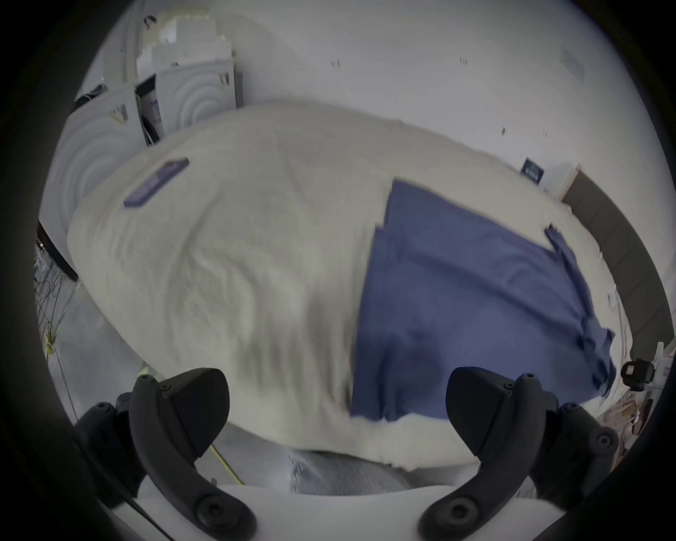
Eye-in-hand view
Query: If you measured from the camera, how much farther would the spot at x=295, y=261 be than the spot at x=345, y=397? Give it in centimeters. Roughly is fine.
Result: 6 cm.
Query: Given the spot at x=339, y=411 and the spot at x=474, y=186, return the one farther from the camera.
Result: The spot at x=474, y=186.
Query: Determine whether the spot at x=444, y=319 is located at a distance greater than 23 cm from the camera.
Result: No.
